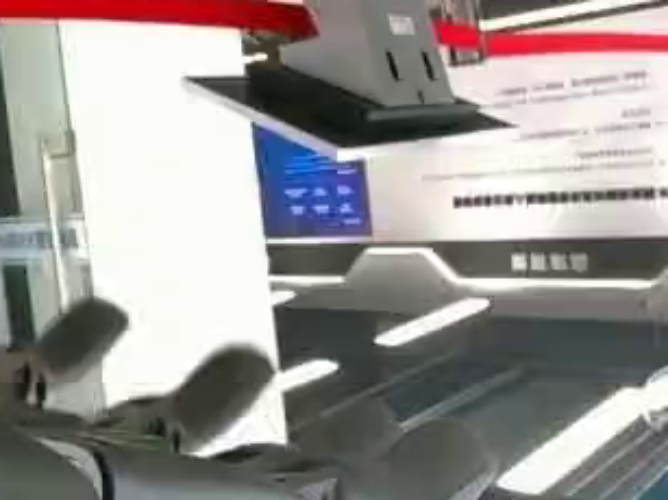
Question: please estimate depth for point <608, 231>
(1) 13.3 m (2) 7.7 m
Answer: (2)

Question: How far is point <181, 351> from point <127, 90>?
(1) 2.1 m (2) 0.5 m (3) 1.0 m
Answer: (3)

Question: Looking at this photo, what's the depth of point <614, 142>?
(1) 7.5 m (2) 13.5 m
Answer: (1)

Question: Quick one: depth of point <170, 329>?
(1) 5.9 m (2) 16.2 m (3) 3.6 m (4) 9.8 m
Answer: (3)

Question: Find the distance between point <540, 198> and the camera.
(1) 8.0 m (2) 17.3 m
Answer: (1)

Question: At what distance from the camera does point <623, 127> appear?
(1) 13.3 m (2) 23.5 m (3) 7.5 m (4) 41.7 m
Answer: (3)

Question: Please tell me the depth of point <181, 351> as seen from the camera.
(1) 5.6 m (2) 3.6 m
Answer: (2)

Question: What's the depth to point <127, 90>?
(1) 1.8 m (2) 3.4 m
Answer: (2)

